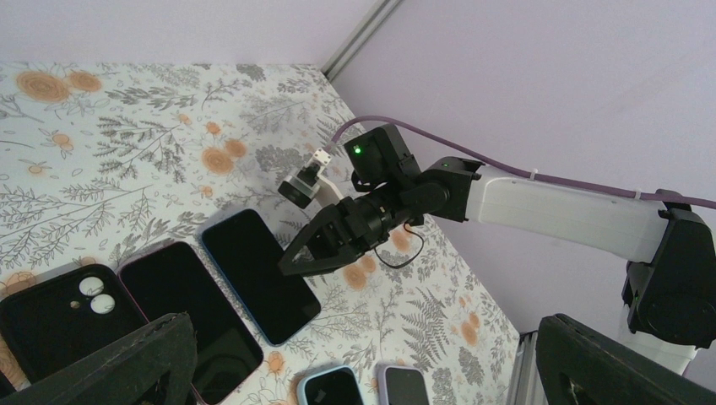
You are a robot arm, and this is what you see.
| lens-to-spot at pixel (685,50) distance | 546 mm |
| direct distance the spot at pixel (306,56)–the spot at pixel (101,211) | 508 mm |
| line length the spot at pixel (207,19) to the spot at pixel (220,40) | 51 mm |
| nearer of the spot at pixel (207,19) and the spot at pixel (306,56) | The spot at pixel (207,19) |
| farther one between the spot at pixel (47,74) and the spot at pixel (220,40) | The spot at pixel (220,40) |
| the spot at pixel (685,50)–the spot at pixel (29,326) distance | 844 mm |
